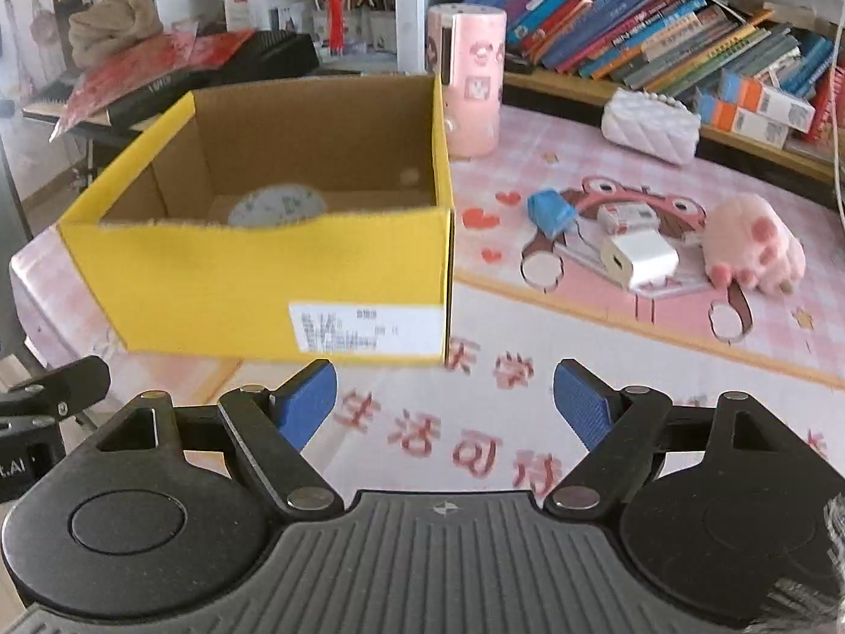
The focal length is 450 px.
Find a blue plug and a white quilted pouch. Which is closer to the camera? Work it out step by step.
Blue plug: pixel (550, 211), depth ≈ 38.3 cm
White quilted pouch: pixel (650, 126), depth ≈ 48.4 cm
Depths: 38.3 < 48.4
Closer: blue plug
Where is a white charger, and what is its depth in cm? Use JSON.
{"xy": [641, 260], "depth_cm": 32.3}
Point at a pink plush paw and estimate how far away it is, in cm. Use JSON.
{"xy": [756, 241], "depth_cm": 29.7}
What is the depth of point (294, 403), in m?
0.102
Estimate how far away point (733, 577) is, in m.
0.035
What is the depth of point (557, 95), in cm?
60.4
